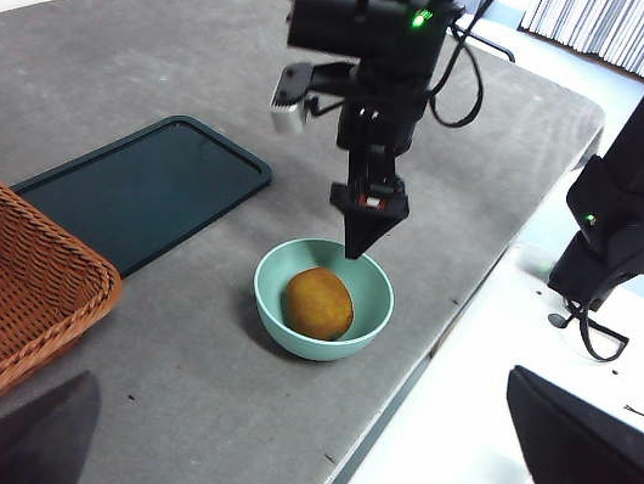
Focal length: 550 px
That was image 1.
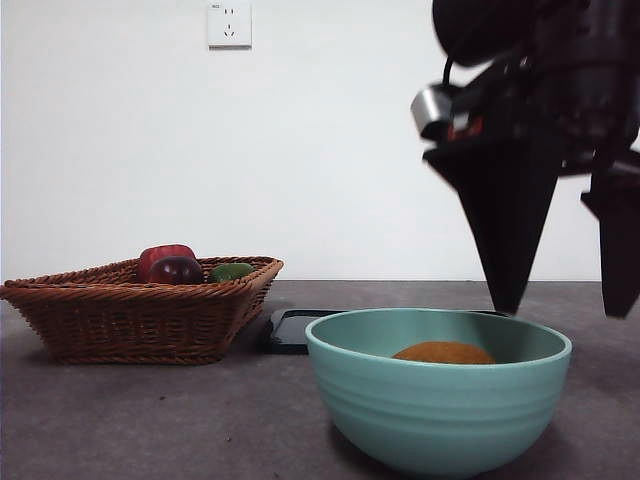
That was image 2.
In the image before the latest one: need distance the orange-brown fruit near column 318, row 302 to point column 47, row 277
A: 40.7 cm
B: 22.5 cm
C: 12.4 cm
B
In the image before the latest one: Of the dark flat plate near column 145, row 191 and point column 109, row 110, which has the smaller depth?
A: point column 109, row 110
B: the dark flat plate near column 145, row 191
B
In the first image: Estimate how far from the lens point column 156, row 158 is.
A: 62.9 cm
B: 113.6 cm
A
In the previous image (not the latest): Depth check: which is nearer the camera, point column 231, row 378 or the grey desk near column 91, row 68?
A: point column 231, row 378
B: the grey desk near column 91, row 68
A
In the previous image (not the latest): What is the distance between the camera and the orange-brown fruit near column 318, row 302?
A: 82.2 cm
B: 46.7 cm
B
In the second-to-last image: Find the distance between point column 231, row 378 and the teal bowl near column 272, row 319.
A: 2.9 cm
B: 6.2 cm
B
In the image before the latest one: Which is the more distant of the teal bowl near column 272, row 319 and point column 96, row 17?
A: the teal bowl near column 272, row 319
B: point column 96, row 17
B
